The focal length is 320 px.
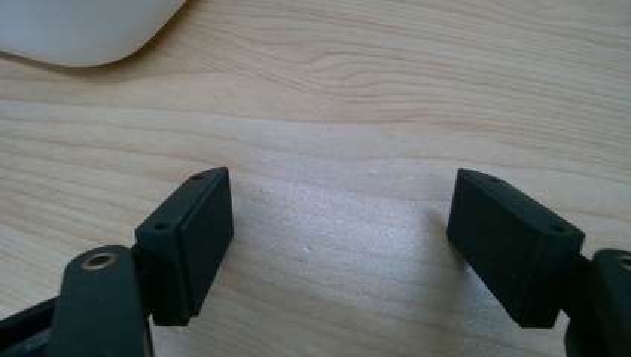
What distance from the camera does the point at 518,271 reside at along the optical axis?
65mm

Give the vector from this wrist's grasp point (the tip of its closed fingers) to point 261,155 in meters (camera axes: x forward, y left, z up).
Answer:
(0.005, 0.028, 0.015)

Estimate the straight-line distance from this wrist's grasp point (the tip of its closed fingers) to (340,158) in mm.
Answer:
15

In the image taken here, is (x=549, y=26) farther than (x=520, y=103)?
Yes

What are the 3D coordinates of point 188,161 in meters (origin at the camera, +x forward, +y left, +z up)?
(0.116, 0.045, 0.006)

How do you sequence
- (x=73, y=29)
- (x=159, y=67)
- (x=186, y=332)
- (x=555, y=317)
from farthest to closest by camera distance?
(x=159, y=67) → (x=73, y=29) → (x=186, y=332) → (x=555, y=317)

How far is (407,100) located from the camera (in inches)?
5.16

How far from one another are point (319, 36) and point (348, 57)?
1.9cm

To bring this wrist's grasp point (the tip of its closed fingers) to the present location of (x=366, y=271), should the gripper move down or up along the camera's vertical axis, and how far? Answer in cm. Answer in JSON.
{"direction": "down", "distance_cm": 2.2}

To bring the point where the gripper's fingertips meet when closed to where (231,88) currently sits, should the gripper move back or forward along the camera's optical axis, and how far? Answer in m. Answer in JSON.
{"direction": "forward", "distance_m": 0.021}

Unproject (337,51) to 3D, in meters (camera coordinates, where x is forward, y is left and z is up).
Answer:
(0.144, -0.010, 0.057)

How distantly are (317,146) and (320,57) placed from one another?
0.048 m

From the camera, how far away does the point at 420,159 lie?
118 mm

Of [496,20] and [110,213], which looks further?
[496,20]

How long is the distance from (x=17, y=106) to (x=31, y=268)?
70 mm

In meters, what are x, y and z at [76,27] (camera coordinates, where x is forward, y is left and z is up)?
(0.112, 0.083, 0.052)

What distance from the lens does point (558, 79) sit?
138mm

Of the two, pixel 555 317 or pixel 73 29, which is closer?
pixel 555 317

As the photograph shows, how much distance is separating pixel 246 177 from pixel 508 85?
0.115 metres

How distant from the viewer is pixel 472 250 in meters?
0.080

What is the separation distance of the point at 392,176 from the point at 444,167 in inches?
0.78

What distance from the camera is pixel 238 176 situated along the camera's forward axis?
0.373ft

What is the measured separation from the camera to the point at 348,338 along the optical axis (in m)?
0.090

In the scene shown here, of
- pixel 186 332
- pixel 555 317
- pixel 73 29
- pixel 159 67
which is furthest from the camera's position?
pixel 159 67

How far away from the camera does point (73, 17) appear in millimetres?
109

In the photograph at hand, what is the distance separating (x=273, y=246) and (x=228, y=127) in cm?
5.0

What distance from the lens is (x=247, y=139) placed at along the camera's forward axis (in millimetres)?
121
